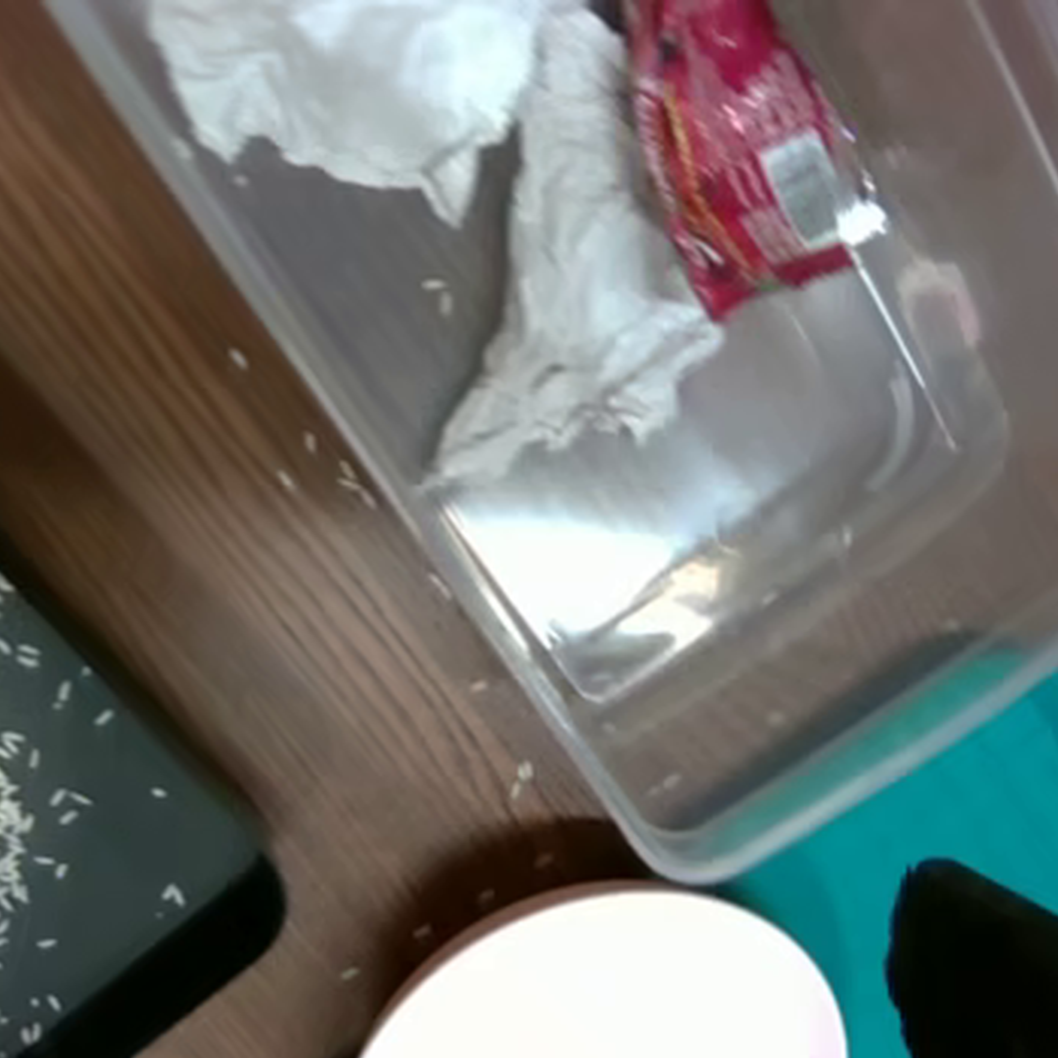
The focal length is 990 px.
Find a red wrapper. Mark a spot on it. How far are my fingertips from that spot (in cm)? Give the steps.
Where the fingertips would meet: at (414, 897), depth ≈ 9.5 cm
Red wrapper: at (741, 131), depth ≈ 28.1 cm
Ahead = object depth - fingertip depth = 28.1 - 9.5 = 18.6 cm
Right of the fingertips ≈ 9.2 cm
Down from the fingertips ≈ -15.3 cm
Total distance = sqrt(ahead^2 + right^2 + down^2) = sqrt(18.6^2 + 9.2^2 + (-15.3)^2) = 25.8 cm
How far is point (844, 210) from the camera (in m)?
0.287
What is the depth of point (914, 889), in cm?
9.3
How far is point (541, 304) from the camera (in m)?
0.299
